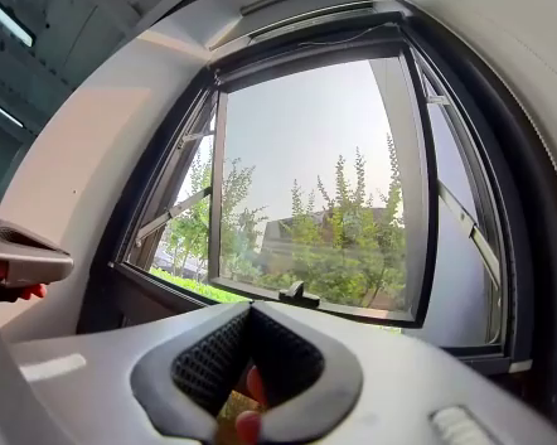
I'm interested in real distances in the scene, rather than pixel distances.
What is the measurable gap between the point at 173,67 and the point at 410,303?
3.280ft

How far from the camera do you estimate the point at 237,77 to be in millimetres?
588

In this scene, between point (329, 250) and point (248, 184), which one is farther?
point (248, 184)

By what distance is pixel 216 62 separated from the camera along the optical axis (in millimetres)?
560

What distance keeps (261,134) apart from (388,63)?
482mm

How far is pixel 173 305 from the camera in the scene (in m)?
0.25

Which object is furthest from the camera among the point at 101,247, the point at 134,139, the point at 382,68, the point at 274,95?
the point at 274,95

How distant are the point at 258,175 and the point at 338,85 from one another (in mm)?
397

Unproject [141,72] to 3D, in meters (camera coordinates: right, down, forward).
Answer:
(-0.367, -0.415, 0.351)

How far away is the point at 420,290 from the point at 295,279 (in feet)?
1.12

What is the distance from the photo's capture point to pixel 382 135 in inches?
19.22

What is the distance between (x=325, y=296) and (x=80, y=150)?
72.7cm

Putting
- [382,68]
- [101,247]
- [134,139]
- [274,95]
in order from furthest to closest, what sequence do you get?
[274,95] > [382,68] > [134,139] > [101,247]

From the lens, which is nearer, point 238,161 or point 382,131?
point 382,131

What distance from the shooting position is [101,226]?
0.33 metres

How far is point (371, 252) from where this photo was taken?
50.9cm

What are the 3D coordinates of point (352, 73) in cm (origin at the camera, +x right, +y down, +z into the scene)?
(25.0, -46.5, 49.7)

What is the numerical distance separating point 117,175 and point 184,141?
0.24 m

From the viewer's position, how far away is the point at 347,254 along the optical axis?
532 mm

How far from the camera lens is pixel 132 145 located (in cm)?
38.3

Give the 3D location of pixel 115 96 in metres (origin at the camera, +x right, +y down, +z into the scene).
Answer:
(-0.391, -0.307, 0.305)

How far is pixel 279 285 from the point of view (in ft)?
1.98
